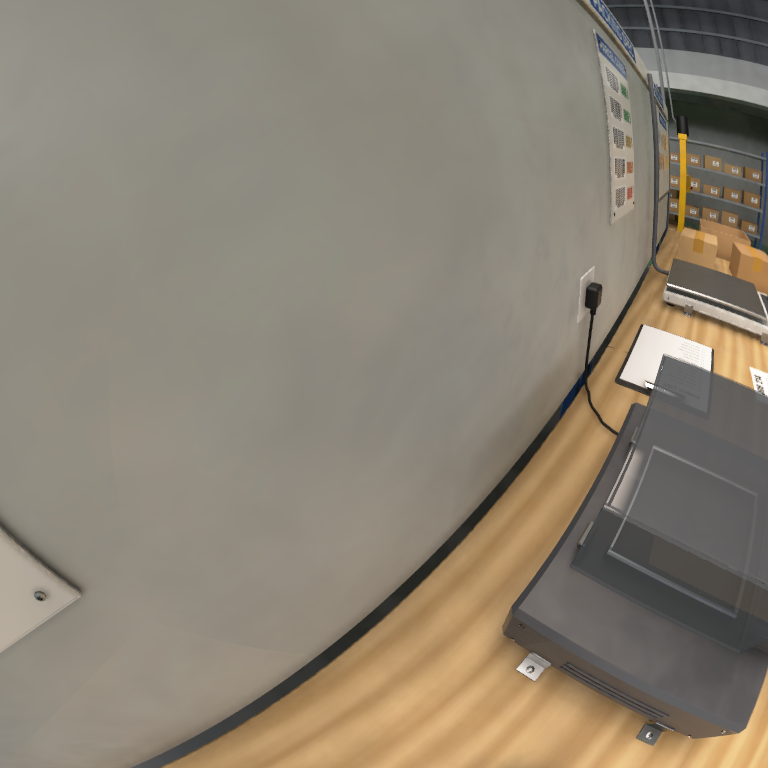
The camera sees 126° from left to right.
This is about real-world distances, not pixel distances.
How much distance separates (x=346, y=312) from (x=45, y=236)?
0.539ft

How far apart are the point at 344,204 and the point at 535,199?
24.7 cm

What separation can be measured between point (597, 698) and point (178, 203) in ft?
1.757

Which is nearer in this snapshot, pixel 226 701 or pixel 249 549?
pixel 249 549

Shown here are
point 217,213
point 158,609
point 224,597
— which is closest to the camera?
point 217,213

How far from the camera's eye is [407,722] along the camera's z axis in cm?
25.0

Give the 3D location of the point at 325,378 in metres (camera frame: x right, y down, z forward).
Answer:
(-0.035, -0.003, 0.209)

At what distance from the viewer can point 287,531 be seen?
22.8cm

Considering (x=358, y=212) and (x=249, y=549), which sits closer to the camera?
(x=358, y=212)

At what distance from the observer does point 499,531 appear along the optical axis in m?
0.433

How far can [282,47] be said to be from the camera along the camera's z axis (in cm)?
11.1

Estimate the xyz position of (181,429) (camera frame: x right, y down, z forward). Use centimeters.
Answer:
(-10.1, 2.3, 15.4)

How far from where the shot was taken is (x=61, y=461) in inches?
4.38

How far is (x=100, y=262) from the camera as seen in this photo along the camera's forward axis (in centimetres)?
10.4

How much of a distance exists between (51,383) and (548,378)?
0.559 meters

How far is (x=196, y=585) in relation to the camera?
7.29 inches

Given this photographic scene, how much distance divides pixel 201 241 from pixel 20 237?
8.4 cm

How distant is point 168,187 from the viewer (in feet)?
0.368

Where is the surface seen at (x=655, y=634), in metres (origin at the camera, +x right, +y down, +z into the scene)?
(0.242, 0.223, 0.187)

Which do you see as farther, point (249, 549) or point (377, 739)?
point (377, 739)

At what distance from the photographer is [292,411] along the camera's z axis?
0.200 meters

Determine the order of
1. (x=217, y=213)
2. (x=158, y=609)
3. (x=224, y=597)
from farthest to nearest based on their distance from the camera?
(x=224, y=597) → (x=158, y=609) → (x=217, y=213)

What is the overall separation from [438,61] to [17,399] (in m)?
0.316
